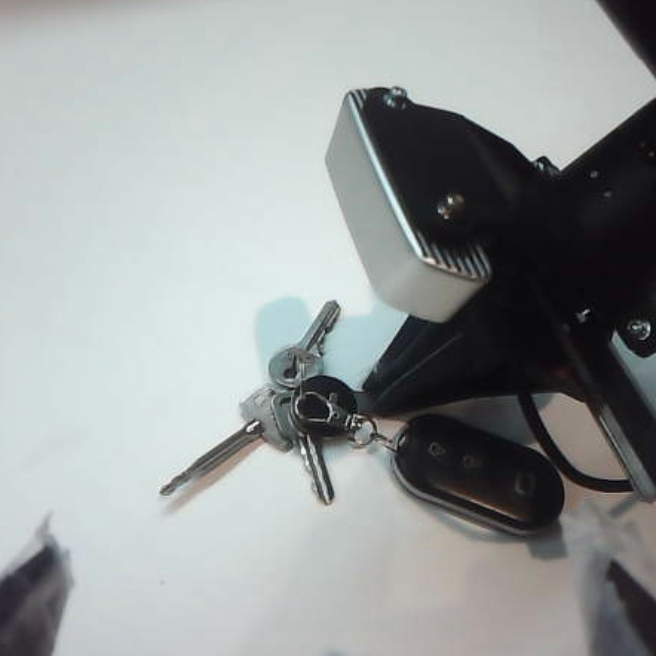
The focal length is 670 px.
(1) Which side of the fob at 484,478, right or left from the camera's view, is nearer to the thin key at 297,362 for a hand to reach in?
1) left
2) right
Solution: 1)
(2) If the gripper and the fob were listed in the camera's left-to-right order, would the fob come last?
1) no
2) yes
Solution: 2)
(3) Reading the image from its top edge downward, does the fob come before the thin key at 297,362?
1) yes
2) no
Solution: 2)
